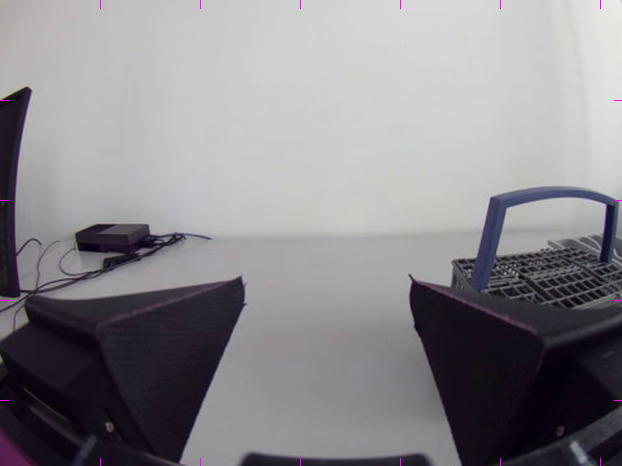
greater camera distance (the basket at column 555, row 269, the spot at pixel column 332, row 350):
the spot at pixel column 332, row 350
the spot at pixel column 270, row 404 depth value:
269 millimeters
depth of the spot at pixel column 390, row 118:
718 millimeters
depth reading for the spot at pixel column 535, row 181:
739 millimeters
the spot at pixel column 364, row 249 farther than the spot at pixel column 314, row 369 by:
395 millimeters
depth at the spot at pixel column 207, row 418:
243 millimeters
